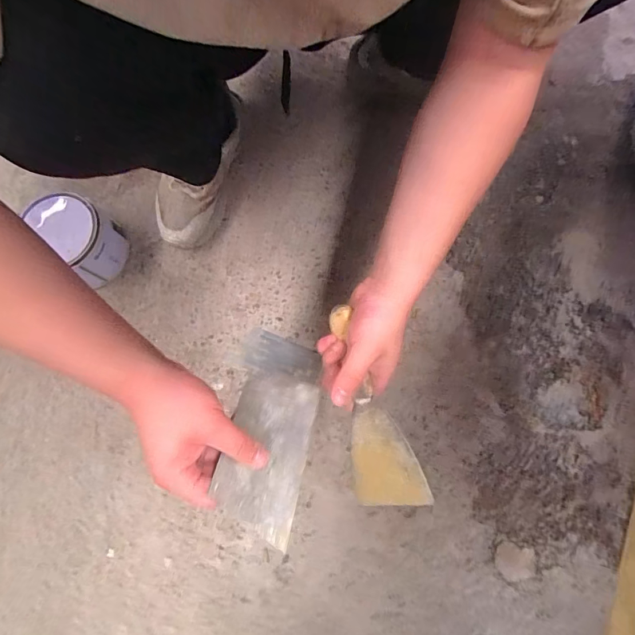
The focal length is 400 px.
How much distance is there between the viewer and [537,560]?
572 mm

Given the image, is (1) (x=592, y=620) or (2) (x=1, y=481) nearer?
(1) (x=592, y=620)

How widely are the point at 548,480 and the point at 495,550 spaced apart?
0.130 m

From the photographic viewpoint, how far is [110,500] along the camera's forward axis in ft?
1.968

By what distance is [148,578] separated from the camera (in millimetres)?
584

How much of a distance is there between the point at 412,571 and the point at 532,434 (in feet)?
0.887

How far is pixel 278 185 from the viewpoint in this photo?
700 millimetres

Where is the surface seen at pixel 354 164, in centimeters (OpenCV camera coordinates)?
(6.7, -27.2, 70.9)

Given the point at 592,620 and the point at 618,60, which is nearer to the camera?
the point at 592,620

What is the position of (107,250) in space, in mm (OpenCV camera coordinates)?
(-327, -105, 622)

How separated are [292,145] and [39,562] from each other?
2.544 feet

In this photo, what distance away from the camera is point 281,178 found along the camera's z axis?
0.702m

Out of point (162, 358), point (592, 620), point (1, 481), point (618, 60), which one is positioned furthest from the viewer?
point (618, 60)

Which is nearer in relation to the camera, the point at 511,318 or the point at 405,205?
the point at 405,205

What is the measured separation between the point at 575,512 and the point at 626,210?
50.0 centimetres

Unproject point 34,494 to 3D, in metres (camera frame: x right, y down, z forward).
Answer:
(-0.429, 0.268, 0.603)

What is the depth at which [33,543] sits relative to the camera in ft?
1.951

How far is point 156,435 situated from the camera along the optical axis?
12.60 inches

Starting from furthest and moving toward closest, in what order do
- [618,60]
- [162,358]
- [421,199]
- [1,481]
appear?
[618,60] → [1,481] → [421,199] → [162,358]

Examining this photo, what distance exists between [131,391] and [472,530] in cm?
52.1

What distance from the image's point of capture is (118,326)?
340 millimetres

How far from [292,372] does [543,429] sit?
1.304ft

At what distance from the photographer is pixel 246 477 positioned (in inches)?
13.52
